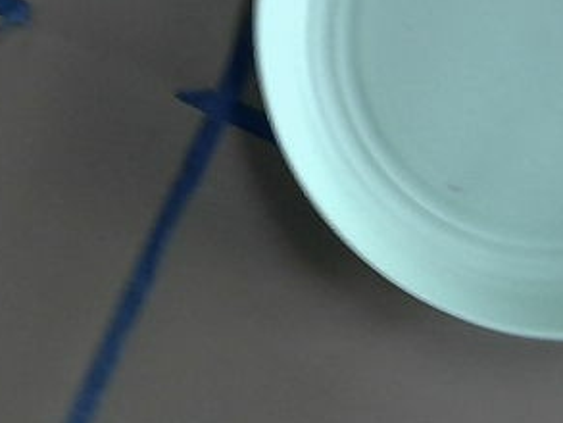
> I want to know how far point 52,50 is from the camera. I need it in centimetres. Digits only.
37.3
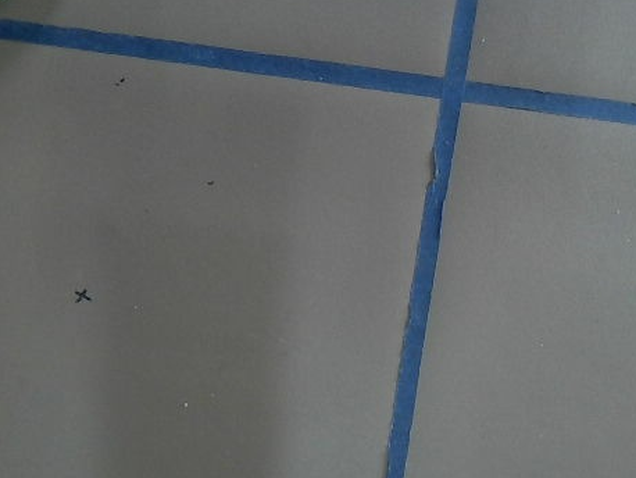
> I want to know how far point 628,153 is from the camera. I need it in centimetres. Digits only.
30.6
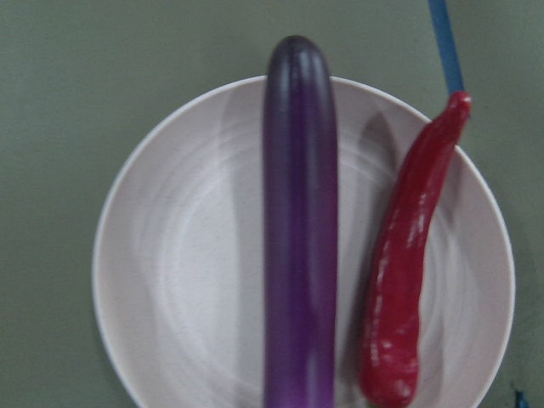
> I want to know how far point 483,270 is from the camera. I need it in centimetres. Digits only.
21.8
